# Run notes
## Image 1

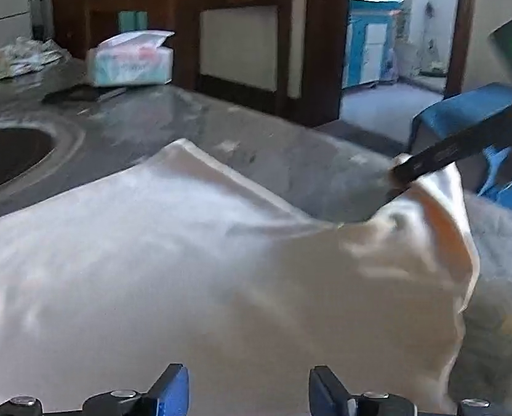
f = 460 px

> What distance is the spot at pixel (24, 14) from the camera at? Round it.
I'd estimate 135 inches.
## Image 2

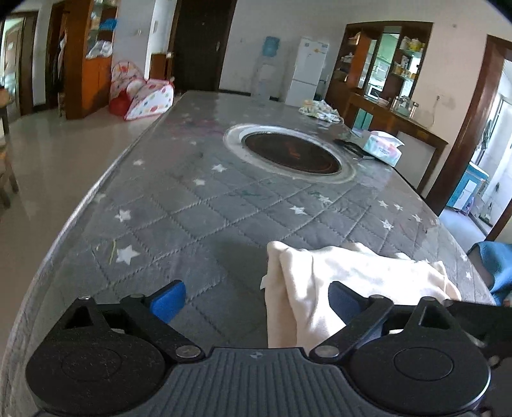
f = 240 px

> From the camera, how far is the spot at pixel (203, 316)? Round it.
About 7 inches.
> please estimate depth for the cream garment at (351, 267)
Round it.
I'd say 10 inches.
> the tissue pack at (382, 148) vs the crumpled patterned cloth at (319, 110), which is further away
I think the crumpled patterned cloth.
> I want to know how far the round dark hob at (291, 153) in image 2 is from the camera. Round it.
That's 20 inches.
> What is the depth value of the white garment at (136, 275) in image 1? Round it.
Estimated at 11 inches.
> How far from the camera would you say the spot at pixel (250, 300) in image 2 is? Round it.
I'd estimate 8 inches.
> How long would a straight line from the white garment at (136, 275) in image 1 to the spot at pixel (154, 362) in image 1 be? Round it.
Looks like 3 inches.
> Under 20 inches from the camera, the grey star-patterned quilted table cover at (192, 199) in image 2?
yep
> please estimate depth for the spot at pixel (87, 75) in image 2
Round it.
Looks like 79 inches.
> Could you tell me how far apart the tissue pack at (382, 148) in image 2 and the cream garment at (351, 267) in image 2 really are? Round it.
They're about 21 inches apart.
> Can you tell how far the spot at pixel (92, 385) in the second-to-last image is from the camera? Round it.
Depth: 8 inches.
